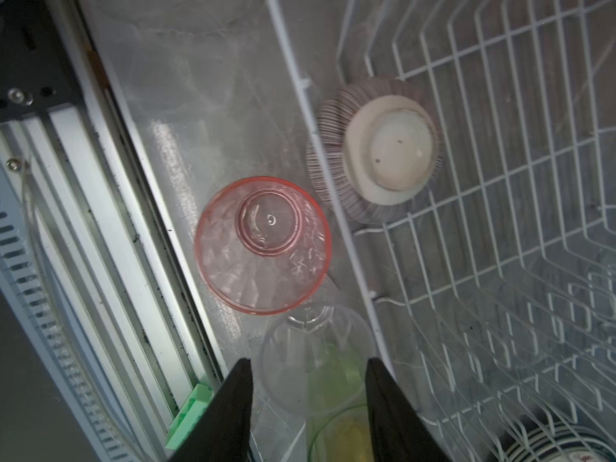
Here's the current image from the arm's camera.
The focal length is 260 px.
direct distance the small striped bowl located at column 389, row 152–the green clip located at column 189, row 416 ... 29.1 centimeters
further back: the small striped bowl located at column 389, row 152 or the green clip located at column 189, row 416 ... The green clip
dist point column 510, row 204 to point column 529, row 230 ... 4.0 centimeters
